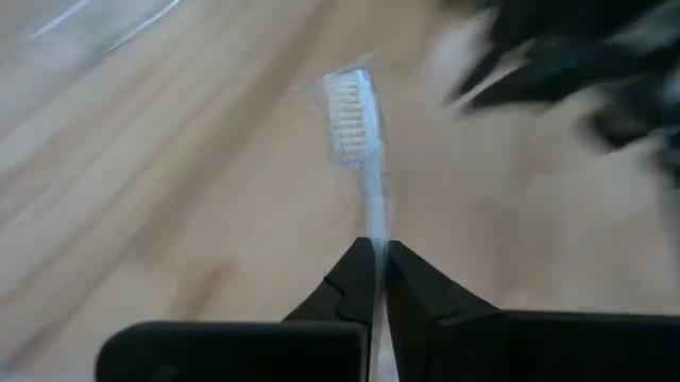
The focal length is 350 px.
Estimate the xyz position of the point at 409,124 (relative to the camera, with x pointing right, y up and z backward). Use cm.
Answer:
(6.9, 7.2, -35.6)

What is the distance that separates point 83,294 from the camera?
0.206m

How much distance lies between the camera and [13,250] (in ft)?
0.682

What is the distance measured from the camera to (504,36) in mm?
236

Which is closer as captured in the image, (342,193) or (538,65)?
(538,65)

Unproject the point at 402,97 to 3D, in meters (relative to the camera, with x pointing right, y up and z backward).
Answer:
(0.065, 0.106, -0.374)

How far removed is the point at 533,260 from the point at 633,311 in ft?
0.340

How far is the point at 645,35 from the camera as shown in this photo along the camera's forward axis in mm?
208

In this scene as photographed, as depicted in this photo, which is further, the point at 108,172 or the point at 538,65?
the point at 108,172

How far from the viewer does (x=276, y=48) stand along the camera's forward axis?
36.1 cm

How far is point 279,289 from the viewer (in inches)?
9.38

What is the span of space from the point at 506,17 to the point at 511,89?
0.178 feet

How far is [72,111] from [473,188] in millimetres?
348

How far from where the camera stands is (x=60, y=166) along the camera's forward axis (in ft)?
0.789

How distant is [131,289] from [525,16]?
31.4cm

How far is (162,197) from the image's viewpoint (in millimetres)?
248

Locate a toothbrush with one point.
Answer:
(359,149)

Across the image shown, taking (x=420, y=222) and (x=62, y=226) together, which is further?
(x=420, y=222)
